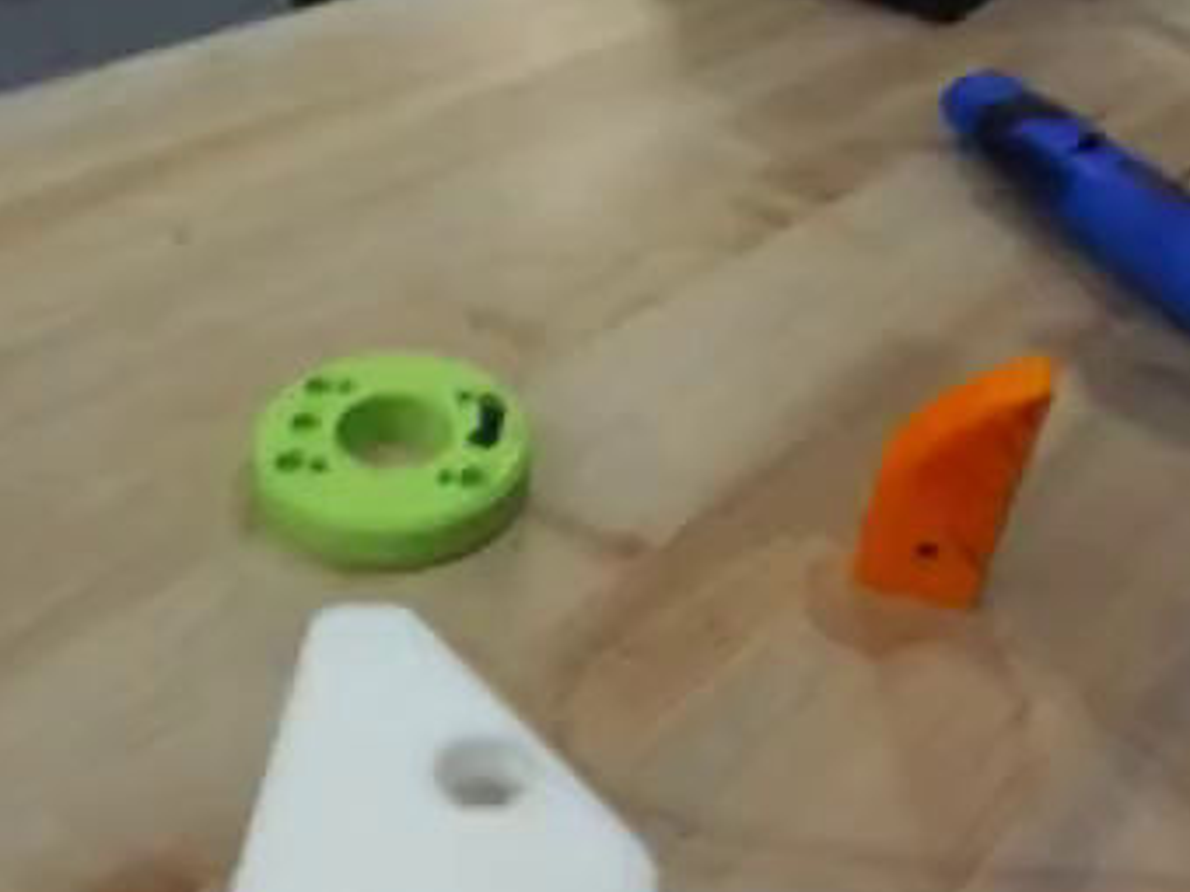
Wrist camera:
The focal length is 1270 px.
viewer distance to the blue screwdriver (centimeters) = 52.7
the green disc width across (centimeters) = 8.6
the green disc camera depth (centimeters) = 43.1
